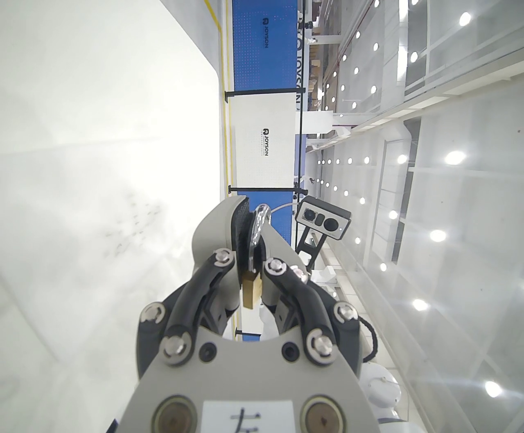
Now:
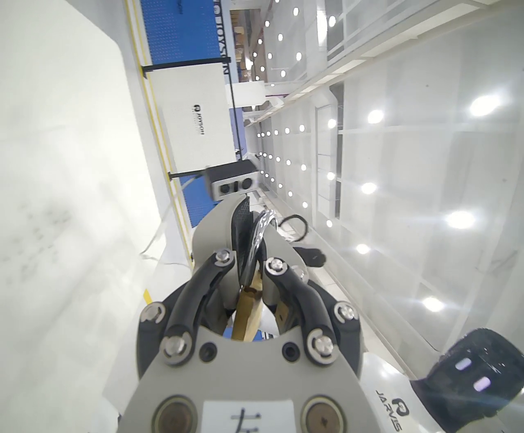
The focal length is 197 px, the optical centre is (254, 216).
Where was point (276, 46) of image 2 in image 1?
[350, 79]
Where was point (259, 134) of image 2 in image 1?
[320, 161]
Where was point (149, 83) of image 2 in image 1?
[228, 106]
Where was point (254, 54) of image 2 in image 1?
[327, 85]
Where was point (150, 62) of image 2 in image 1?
[232, 88]
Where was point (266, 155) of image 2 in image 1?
[323, 182]
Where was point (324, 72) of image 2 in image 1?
[400, 106]
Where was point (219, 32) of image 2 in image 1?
[297, 64]
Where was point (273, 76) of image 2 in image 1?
[343, 107]
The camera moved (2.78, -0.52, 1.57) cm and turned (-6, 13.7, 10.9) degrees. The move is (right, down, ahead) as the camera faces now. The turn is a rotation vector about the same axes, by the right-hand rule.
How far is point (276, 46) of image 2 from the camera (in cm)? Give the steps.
In image 1: (350, 79)
Lens distortion: too large to triangulate
Depth by eye: about 1064.1 cm
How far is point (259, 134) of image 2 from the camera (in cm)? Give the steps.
In image 1: (320, 161)
Lens distortion: small
With the camera's turn undone = (320, 161) rotated by (6, -13.7, -10.9) degrees = (259, 134)
Shift in x = 259 - 259 = 0 px, too small to triangulate
Depth by eye: about 1270.0 cm
